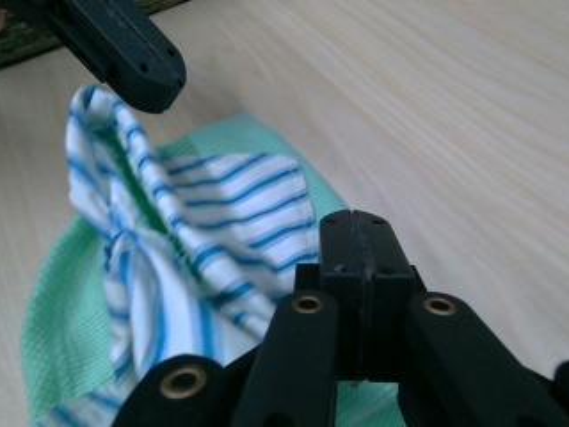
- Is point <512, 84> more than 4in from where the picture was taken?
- yes
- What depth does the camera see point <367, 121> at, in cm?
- 21.8cm
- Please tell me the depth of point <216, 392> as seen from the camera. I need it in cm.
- 5.3cm
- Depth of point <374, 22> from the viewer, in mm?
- 271mm
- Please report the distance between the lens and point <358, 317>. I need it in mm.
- 72mm
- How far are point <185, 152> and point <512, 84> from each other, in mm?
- 196mm
